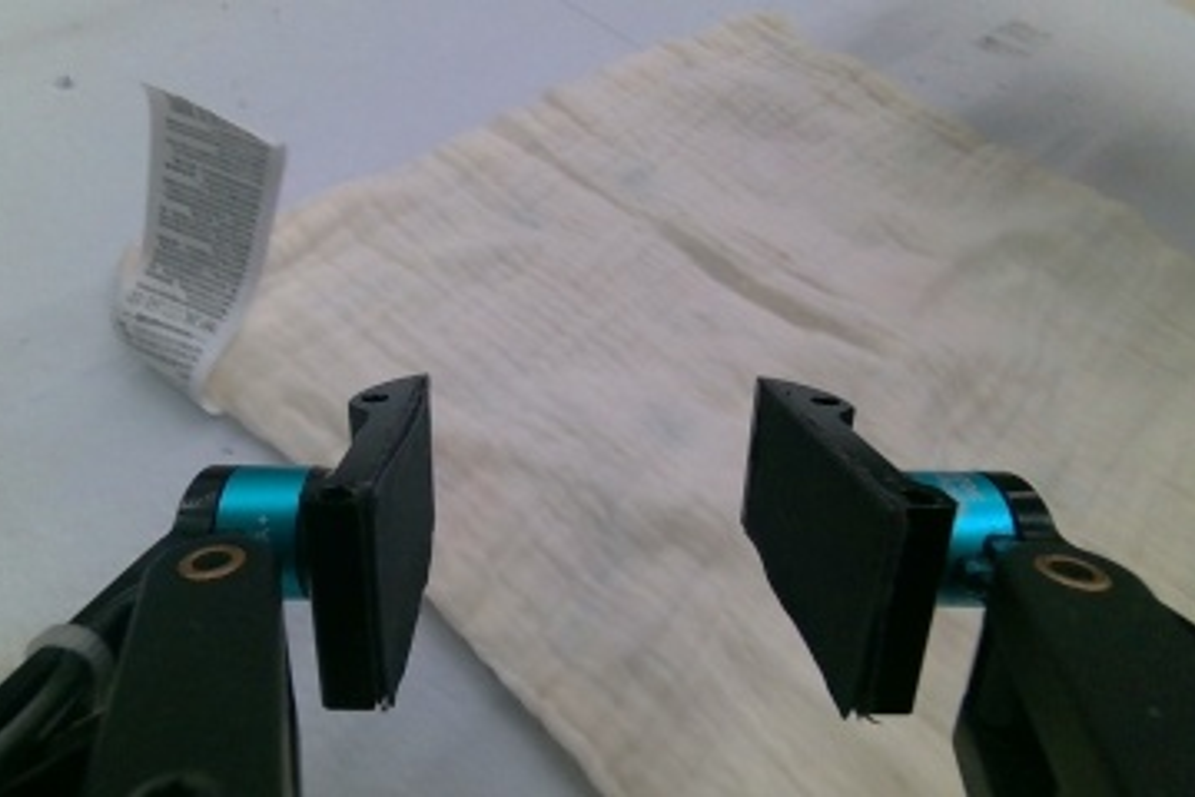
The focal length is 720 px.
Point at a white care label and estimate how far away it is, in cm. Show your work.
Location: (190, 273)
Edge pixels: (179, 385), (216, 119)
Size in pixels = sqrt((216 - 179)^2 + (385 - 119)^2) = 269 px
True size: about 6.3 cm
Distance = focal length * true size / size in pixels = 720 * 6.3 / 269 = 16.9 cm
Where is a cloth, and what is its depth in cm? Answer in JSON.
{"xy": [718, 224], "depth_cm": 24.7}
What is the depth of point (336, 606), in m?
0.076
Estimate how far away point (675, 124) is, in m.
0.277
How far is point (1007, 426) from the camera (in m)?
0.214
